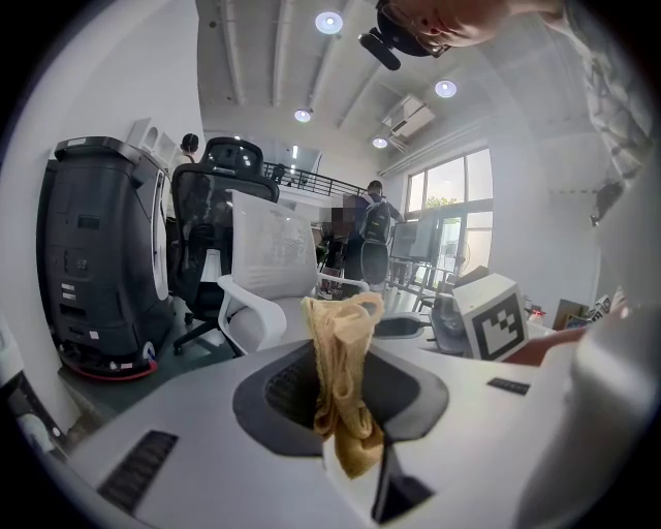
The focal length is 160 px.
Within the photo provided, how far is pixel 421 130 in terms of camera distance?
12.117ft

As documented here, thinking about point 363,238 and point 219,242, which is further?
point 363,238

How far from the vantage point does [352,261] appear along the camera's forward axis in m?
1.71

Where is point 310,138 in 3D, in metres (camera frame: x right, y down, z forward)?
(-0.810, -4.447, 4.685)

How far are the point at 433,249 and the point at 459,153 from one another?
4.79 metres

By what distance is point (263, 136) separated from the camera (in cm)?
433.2

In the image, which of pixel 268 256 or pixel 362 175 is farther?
pixel 362 175

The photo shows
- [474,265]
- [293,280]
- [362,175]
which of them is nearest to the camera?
[293,280]

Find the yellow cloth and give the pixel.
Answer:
(346, 383)

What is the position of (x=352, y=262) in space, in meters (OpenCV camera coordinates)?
(0.216, -0.006, 1.711)

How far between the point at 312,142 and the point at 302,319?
245.01 inches

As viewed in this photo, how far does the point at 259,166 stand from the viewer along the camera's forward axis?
63.7 cm

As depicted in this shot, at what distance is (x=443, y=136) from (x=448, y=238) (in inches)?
117.65

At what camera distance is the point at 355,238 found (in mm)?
1657

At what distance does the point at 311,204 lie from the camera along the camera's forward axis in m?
5.19

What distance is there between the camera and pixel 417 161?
449.5cm

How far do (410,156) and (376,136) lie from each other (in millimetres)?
1336

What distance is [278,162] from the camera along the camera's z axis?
504.3 cm
